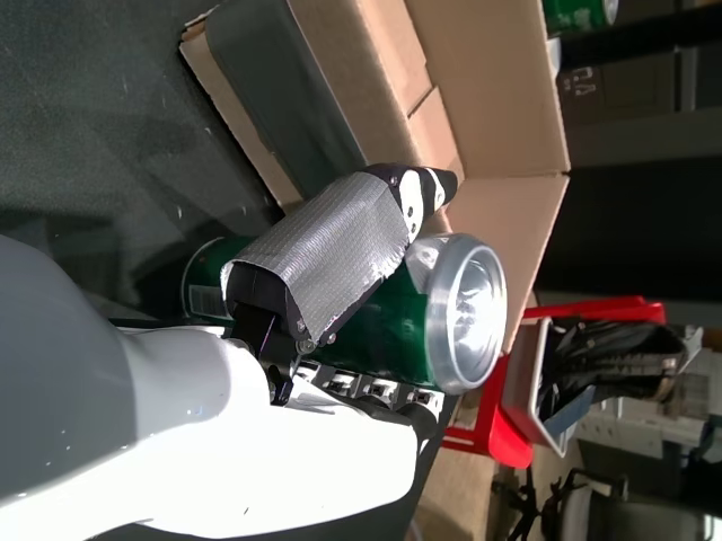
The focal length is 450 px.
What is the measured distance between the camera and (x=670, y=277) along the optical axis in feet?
8.122

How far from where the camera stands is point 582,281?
279.5 centimetres

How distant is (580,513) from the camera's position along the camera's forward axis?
2345 millimetres

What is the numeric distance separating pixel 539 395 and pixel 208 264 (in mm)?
1226

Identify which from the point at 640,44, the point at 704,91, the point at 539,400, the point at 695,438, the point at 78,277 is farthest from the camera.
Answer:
the point at 695,438

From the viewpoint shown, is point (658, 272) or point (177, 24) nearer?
point (177, 24)

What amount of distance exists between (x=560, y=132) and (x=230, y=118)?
0.257m

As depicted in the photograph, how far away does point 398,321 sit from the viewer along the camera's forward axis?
12.8 centimetres

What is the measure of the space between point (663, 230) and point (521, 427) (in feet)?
5.391

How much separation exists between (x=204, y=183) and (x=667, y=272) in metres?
2.862

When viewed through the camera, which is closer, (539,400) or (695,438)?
(539,400)

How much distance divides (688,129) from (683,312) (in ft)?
3.987

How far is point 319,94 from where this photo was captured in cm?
17.1

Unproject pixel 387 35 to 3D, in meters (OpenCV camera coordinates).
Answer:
(0.017, -0.170, 0.314)

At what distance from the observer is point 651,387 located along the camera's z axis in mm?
1169

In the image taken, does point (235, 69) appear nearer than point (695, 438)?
Yes

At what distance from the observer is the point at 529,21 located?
0.976 ft

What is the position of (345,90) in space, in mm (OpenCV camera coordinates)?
(-7, -69, 166)

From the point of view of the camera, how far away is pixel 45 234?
0.496 feet

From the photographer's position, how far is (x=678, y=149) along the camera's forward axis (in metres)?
1.933

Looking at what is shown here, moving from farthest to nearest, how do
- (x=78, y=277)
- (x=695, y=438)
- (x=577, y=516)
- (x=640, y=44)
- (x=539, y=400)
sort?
(x=695, y=438)
(x=577, y=516)
(x=539, y=400)
(x=640, y=44)
(x=78, y=277)

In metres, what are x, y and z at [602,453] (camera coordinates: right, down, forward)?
(2.038, 1.537, 3.753)

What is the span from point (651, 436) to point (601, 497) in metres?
1.221
